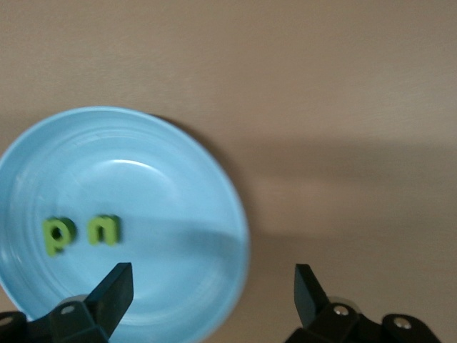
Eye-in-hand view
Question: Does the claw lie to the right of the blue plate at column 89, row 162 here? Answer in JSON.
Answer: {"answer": true}

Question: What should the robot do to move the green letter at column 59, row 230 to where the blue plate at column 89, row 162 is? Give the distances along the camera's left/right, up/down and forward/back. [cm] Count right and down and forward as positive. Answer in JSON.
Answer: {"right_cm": 3.1, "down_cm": -5.6, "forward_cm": -1.2}

